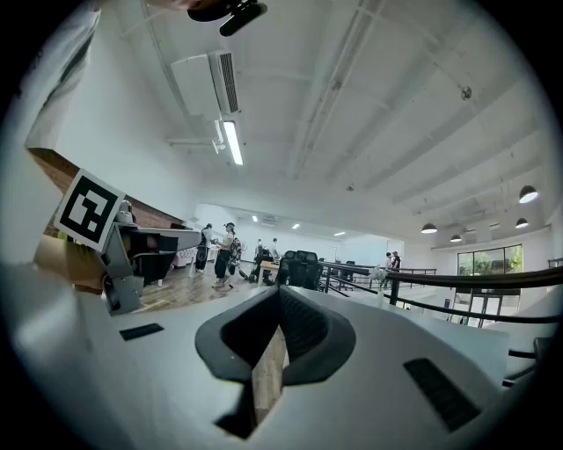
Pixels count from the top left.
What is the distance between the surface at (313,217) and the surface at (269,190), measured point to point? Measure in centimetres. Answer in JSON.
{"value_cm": 115.7}
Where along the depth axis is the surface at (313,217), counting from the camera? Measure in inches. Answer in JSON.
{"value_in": 115.4}
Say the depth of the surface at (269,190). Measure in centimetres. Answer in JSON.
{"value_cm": 291.0}
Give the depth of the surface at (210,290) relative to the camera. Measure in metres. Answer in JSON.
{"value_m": 1.934}
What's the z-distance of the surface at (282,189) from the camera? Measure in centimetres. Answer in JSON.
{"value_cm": 291.6}
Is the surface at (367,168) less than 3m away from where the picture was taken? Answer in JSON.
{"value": true}
